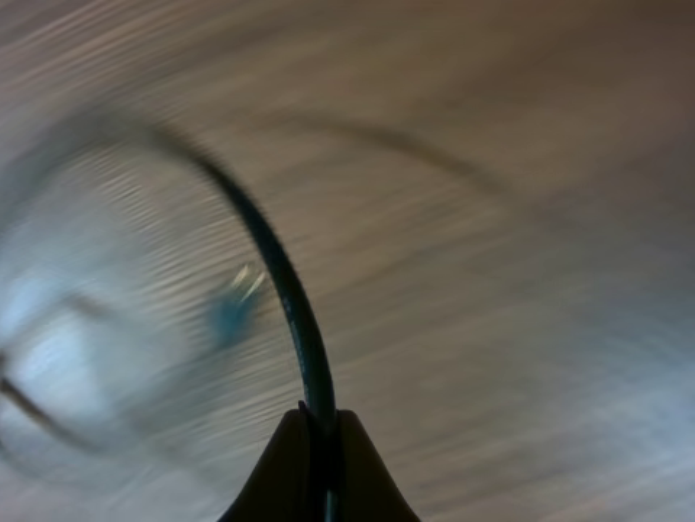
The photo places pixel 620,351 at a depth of 0.185 metres.
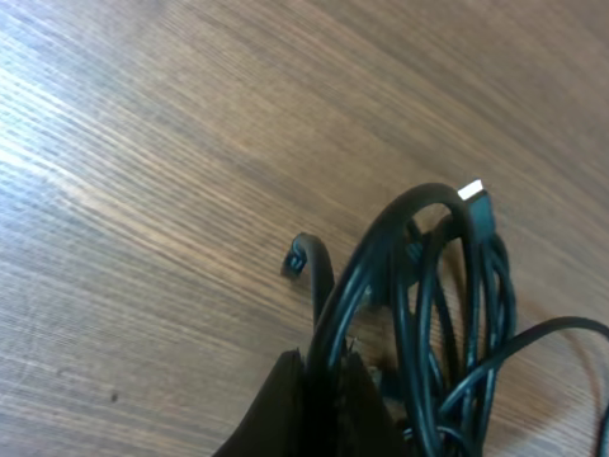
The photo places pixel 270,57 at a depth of 0.191 metres.
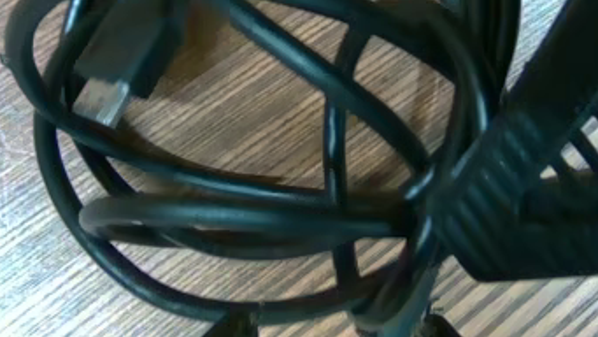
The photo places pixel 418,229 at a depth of 0.111 metres.
